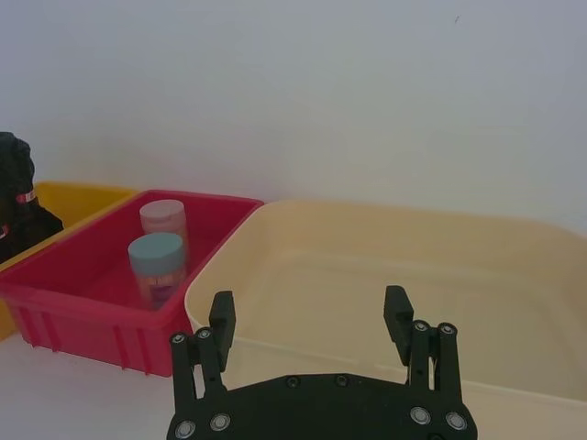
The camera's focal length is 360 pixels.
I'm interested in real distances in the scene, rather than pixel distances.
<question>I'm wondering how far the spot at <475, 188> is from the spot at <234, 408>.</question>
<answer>Roughly 0.385 metres</answer>
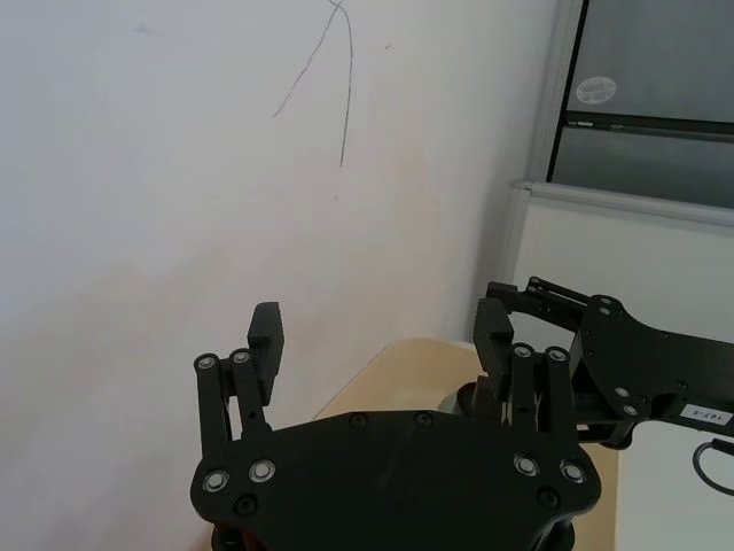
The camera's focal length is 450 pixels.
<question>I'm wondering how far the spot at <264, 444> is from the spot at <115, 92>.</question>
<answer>Roughly 0.171 metres</answer>
